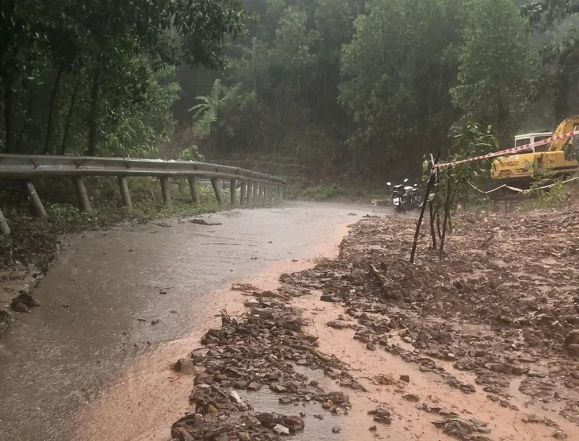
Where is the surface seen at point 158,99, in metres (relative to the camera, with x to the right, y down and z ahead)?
(-3.59, -3.33, 14.66)

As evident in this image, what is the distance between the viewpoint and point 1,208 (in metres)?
7.39

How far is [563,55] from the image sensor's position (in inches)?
825

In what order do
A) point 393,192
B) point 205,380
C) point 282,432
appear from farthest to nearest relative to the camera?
point 393,192 > point 205,380 > point 282,432

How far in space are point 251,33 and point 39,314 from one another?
3575cm

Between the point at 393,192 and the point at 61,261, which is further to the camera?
the point at 393,192

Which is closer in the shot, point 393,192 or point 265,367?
point 265,367

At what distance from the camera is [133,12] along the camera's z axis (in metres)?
6.92

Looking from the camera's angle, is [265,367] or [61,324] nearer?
[265,367]

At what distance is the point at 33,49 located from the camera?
25.8ft

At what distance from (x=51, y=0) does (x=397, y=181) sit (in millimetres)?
25667

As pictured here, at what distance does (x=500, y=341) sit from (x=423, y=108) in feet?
87.4

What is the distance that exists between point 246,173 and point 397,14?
16.2 metres

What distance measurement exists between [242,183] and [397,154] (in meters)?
16.8

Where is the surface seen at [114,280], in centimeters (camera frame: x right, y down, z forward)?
(-159, 54, 484)

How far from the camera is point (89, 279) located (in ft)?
15.6

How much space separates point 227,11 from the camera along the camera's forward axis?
8.03 m

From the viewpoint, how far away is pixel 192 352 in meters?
3.31

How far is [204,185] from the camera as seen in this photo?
17.9 meters

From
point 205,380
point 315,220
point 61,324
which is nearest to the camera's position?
point 205,380

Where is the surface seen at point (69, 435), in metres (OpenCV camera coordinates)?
(-1.03, 1.01, 2.50)

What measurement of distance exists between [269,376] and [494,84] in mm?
21682

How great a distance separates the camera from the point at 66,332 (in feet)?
11.8
